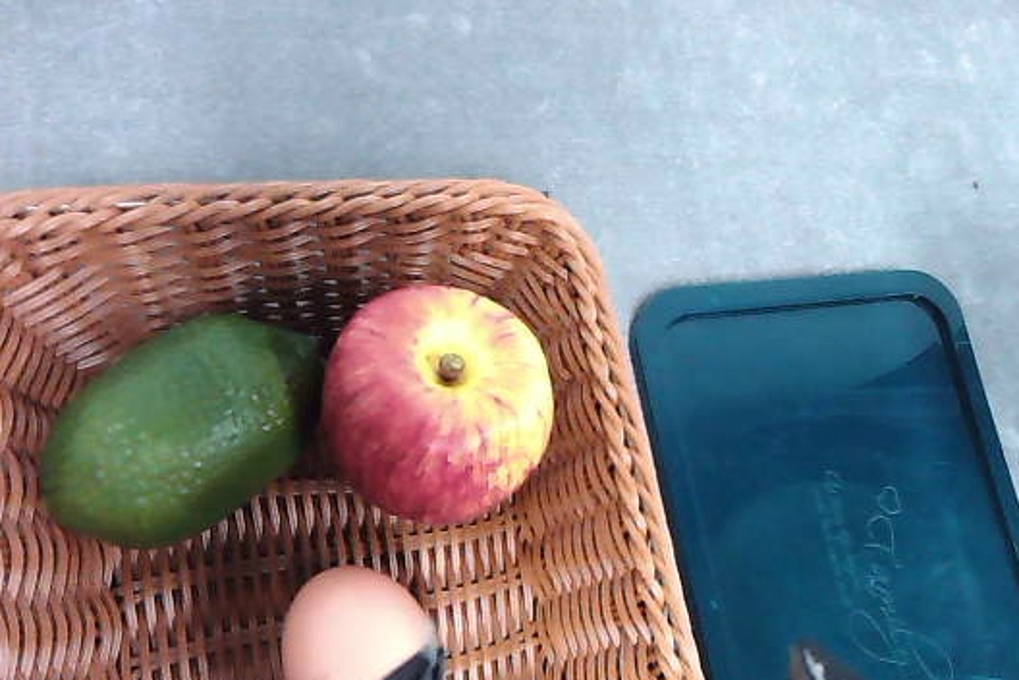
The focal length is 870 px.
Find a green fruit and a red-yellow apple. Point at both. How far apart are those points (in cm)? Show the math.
Green fruit: at (201, 414), depth ≈ 24.4 cm
Red-yellow apple: at (437, 383), depth ≈ 25.5 cm
Offset across the image ≈ 6.3 cm
Depth offset = 25.5 - 24.4 = 1.1 cm
Total distance = √(offset across the image² + depth offset²) = √(6.3² + 1.1²) = 6.4 cm
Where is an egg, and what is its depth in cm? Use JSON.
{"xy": [356, 624], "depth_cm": 25.6}
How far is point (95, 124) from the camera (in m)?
0.321
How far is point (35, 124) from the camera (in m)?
0.314
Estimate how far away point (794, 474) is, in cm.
37.2
